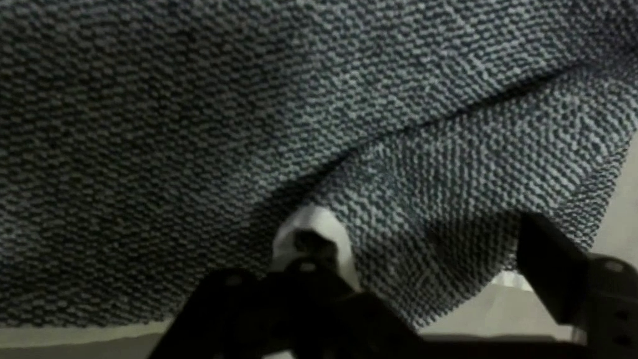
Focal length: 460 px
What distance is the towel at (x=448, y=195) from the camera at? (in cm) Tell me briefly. The depth of the towel at (x=448, y=195) is 16.4 cm.
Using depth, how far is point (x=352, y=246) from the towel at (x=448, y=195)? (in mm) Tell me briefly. The distance separating point (x=352, y=246) and the towel at (x=448, y=195) is roughly 40 mm.
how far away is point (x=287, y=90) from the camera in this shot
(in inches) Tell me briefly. The depth of point (x=287, y=90) is 6.0 in.
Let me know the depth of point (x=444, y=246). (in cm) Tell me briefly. The distance between the lens and point (x=444, y=246) is 17.2 cm.
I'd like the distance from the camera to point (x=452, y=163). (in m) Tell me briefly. From the viewpoint of this photo, point (x=452, y=163) is 0.162 m away.
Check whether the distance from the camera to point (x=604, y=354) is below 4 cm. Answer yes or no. No.
